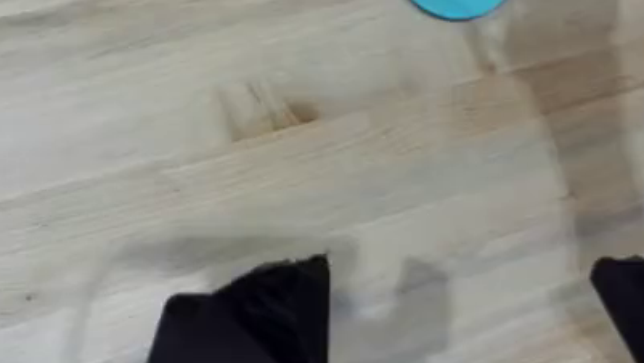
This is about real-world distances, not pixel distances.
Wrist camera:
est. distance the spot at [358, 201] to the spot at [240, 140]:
10.8 centimeters
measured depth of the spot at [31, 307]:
43.3 centimeters
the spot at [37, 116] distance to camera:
45.6 centimeters
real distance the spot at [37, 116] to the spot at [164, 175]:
10.4 centimeters
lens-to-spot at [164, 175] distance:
46.2 centimeters
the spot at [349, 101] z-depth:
49.4 centimeters
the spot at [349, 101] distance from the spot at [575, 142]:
20.6 centimeters
